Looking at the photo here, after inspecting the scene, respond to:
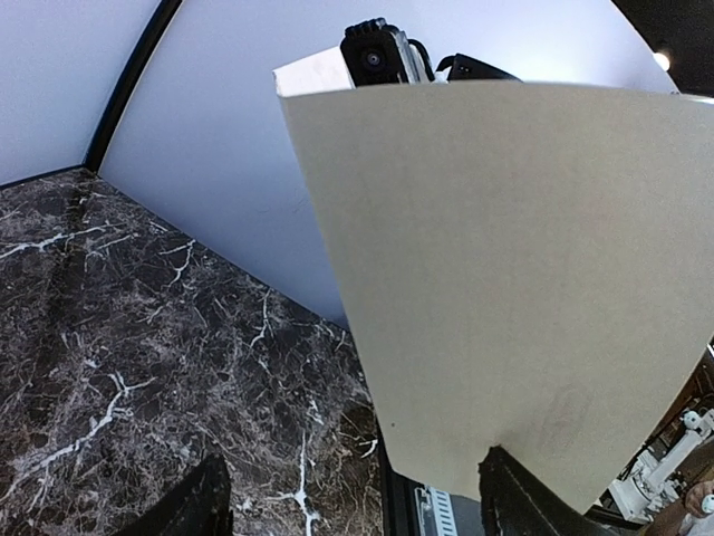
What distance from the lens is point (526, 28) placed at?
0.603 m

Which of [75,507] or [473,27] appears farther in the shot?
[473,27]

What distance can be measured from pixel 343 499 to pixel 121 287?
39.5 cm

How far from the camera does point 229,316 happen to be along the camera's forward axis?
56.8cm

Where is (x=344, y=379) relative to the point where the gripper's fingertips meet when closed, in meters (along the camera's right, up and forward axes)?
(-0.008, -0.125, 0.520)

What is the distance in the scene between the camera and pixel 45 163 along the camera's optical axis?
0.541 m

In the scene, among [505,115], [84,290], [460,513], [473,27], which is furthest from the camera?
[473,27]

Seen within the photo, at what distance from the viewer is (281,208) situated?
0.747 m

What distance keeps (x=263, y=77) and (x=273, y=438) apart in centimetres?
61.8

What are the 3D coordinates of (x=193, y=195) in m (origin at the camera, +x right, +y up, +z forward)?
(-0.317, 0.152, 0.738)

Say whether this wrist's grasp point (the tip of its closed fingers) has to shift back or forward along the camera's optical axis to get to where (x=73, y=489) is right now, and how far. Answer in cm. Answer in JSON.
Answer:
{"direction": "forward", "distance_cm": 12.8}

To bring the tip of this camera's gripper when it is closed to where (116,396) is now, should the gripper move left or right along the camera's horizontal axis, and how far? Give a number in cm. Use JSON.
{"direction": "left", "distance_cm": 23.8}

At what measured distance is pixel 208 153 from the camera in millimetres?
709

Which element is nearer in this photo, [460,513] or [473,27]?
[460,513]

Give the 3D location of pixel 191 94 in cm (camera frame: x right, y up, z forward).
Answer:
(-31.1, 34.9, 66.6)

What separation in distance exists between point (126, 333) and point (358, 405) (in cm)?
35.5

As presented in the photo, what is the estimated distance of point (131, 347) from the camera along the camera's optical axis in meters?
0.392

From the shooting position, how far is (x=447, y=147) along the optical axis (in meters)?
0.071

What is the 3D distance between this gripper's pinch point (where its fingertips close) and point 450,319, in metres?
0.048

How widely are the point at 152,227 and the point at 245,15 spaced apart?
444 mm

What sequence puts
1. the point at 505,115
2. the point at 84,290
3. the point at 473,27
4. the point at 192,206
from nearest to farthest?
the point at 505,115, the point at 84,290, the point at 473,27, the point at 192,206

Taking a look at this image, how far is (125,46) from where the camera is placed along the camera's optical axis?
22.50 inches

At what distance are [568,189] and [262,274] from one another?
76.5cm

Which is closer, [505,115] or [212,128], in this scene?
[505,115]

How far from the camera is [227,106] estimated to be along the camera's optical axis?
0.677 metres

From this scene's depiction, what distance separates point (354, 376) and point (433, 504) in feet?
0.834

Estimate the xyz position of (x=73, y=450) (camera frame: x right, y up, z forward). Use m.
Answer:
(-0.239, -0.157, 0.248)
